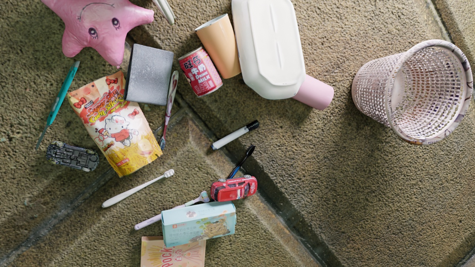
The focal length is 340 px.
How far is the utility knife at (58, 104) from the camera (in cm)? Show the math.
Opposite edges: (78, 61), (36, 149)
Physical span across the line of sight ≈ 20.1 cm
Span in pixels = sqrt((78 - 36)^2 + (149 - 61)^2) = 98 px
Depth = focal length * physical span / span in pixels = 340 * 20.1 / 98 = 69.7 cm
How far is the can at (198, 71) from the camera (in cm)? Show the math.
Opposite edges: (188, 52), (210, 93)
Physical span across the line of sight ≈ 10.1 cm
Span in pixels = sqrt((210 - 188)^2 + (93 - 52)^2) = 47 px
Depth = focal length * physical span / span in pixels = 340 * 10.1 / 47 = 73.1 cm
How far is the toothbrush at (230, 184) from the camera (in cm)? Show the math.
Opposite edges: (255, 146), (210, 192)
Physical span across the line of sight ≈ 16.0 cm
Span in pixels = sqrt((255 - 210)^2 + (192 - 146)^2) = 64 px
Depth = focal length * physical span / span in pixels = 340 * 16.0 / 64 = 85.0 cm
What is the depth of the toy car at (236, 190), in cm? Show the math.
Opposite edges: (210, 192), (257, 184)
Physical span across the line of sight ≈ 11.6 cm
Span in pixels = sqrt((257 - 210)^2 + (192 - 184)^2) = 48 px
Depth = focal length * physical span / span in pixels = 340 * 11.6 / 48 = 82.2 cm
